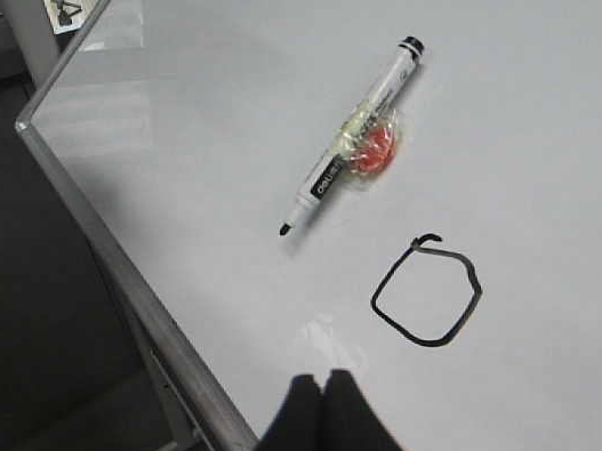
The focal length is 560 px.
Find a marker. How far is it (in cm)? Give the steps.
Location: (400, 67)
Edge pixels: (283, 235), (418, 40)
Apparent size = √((418 - 283)² + (235 - 40)²) = 237 px
Real size ≈ 14.5 cm
Depth = focal length · real size / apparent size = 560 · 14.5 / 237 = 34.3 cm
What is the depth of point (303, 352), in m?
0.33
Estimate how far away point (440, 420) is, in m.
0.28
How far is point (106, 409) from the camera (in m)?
1.39
